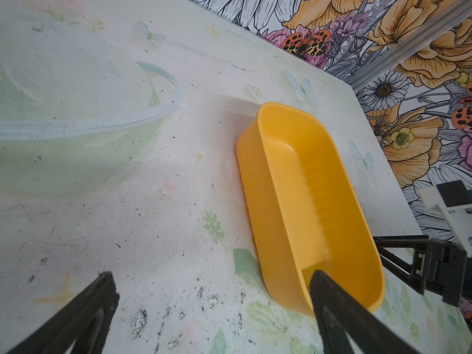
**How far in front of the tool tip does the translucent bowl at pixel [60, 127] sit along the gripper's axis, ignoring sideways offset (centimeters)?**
The translucent bowl at pixel [60, 127]: 11.9 cm.

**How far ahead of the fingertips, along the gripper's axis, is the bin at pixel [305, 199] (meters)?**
I'd say 0.212 m.

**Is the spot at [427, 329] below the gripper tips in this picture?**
Yes.

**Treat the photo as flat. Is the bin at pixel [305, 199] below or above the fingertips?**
In the photo, the bin at pixel [305, 199] is above the fingertips.

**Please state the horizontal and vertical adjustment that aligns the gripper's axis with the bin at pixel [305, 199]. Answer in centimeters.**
The gripper should go 14.7 cm right and 9.7 cm down.

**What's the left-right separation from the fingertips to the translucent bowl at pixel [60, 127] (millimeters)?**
From here, 145 mm left.

